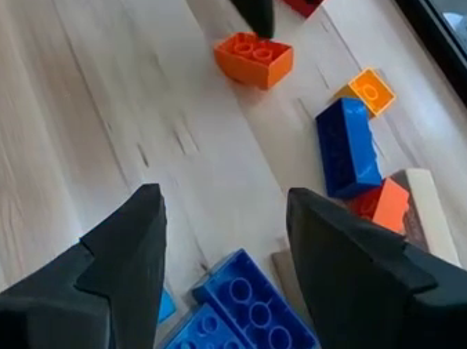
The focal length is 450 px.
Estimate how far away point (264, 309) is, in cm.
24.0
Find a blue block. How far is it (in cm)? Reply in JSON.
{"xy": [238, 290], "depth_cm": 24.5}
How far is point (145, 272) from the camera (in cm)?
8.1
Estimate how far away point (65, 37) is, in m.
0.30
